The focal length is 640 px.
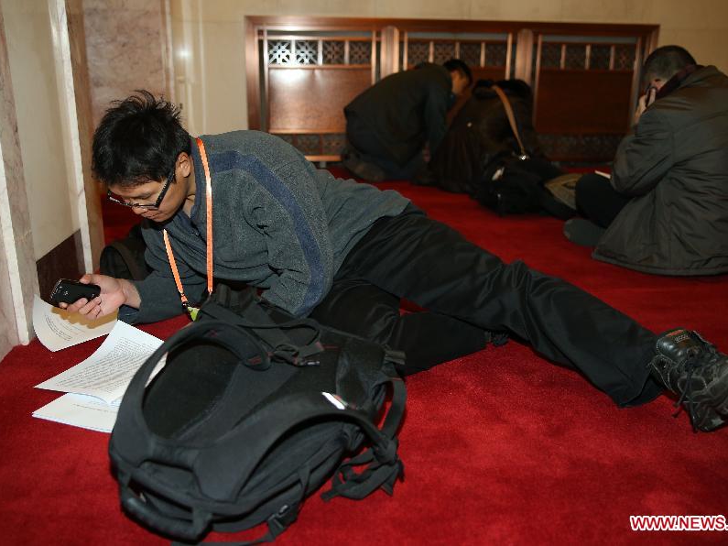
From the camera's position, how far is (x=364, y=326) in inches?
66.1

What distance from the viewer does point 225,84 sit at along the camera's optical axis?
18.8 ft

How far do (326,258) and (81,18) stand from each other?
1.87 m

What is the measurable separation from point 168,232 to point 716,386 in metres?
1.38

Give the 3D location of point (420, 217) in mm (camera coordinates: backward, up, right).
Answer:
(-1815, 158, 162)

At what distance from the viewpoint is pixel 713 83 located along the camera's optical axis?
2.53 meters

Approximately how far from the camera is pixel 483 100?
4.47 metres

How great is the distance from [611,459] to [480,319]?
0.46 metres

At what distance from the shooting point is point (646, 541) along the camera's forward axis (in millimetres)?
1123

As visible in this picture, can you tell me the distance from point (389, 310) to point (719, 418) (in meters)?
0.81

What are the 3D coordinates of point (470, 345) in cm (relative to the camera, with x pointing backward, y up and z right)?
(-185, -21, 31)

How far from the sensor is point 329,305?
174cm

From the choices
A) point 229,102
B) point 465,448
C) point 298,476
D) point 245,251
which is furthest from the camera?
point 229,102

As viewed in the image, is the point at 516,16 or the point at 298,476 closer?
the point at 298,476

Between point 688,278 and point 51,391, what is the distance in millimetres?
2416

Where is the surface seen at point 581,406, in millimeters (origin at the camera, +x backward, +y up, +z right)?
(-1583, -332, 543)

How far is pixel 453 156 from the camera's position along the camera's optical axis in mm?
4639

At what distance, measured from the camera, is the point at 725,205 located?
259 cm

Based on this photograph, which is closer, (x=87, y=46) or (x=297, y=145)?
(x=87, y=46)

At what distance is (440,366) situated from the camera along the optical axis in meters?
1.79

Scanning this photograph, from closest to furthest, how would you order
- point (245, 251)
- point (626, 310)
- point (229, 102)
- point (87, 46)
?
point (245, 251)
point (626, 310)
point (87, 46)
point (229, 102)

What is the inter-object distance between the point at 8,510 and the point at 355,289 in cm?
95

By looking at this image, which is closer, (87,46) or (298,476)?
(298,476)
